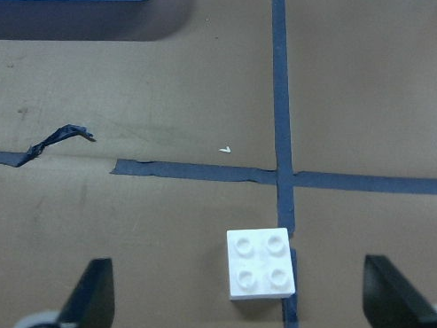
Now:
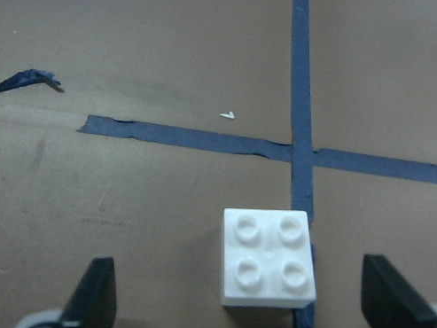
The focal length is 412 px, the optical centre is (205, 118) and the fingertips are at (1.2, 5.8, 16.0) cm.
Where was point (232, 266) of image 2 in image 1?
[235, 273]
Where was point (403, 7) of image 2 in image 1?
[367, 37]
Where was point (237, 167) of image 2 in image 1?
[235, 192]
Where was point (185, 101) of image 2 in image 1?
[191, 140]
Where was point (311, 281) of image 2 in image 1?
[291, 280]
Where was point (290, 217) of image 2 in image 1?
[275, 234]
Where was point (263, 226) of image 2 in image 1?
[255, 242]
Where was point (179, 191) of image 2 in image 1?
[192, 216]
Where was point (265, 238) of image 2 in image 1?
[257, 251]
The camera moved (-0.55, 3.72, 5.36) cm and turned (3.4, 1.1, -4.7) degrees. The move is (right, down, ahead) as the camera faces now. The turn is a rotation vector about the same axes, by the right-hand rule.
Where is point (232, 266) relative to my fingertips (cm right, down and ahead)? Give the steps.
Same point in image 1: (235, 273)
Lens distortion: small
Corrected for the turn = (235, 273) rotated by (-3.4, -1.1, 4.7) degrees = (214, 303)
Shift in y = 303 - 266 = 37 px
Pixels from centre = 303 - 118 = 185 px
Depth = (focal length × move down - pixels from centre × move ahead) / shift = (412 × 3.72 - 185 × 5.36) / 37 = (1532.64 - 991.6) / 37 = 541.04 / 37 = 14.6 cm
Right of the camera = (x - centre x) × depth / focal length = (232 - 205) × 14.6 / 412 = 1.0 cm
Down from the camera = (y - centre y) × depth / focal length = (266 - 118) × 14.6 / 412 = 5.2 cm
Offset = (right, down, depth) - fingertips = (1.0, 5.2, 14.6) - (1.2, 5.8, 16.0) = (-0.2, -0.6, -1.4) cm
Between the fingers? yes
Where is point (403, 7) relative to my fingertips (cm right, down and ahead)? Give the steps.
Same point in image 1: (367, 37)
Lens distortion: small
Corrected for the turn = (367, 37) rotated by (-3.4, -1.1, 4.7) degrees = (362, 76)
Shift in y = 76 - 7 = 69 px
Pixels from centre = 76 - 118 = -42 px
Depth = (focal length × move down - pixels from centre × move ahead) / shift = (412 × 3.72 - (-42) × 5.36) / 69 = (1532.64 - (-225.12)) / 69 = 1757.76 / 69 = 25.5 cm
Right of the camera = (x - centre x) × depth / focal length = (403 - 205) × 25.5 / 412 = 12.3 cm
Down from the camera = (y - centre y) × depth / focal length = (7 - 118) × 25.5 / 412 = -6.9 cm
Offset = (right, down, depth) - fingertips = (12.3, -6.9, 25.5) - (1.2, 5.8, 16.0) = (11.1, -12.7, 9.5) cm
Between the fingers? no
